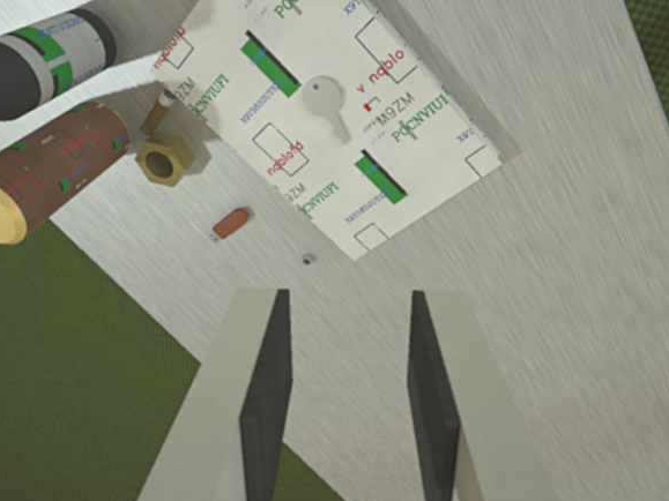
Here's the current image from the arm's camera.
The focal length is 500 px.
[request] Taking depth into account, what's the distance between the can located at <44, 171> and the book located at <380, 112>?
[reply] 23.3 centimetres
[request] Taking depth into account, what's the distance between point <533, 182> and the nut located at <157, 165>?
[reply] 30.4 centimetres
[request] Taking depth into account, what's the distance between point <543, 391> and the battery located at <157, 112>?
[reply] 44.0 centimetres
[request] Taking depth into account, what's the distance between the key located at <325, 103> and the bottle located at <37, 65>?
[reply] 18.2 centimetres
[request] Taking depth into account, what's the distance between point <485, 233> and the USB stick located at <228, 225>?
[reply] 22.3 centimetres
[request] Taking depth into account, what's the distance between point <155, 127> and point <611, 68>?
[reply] 33.3 centimetres
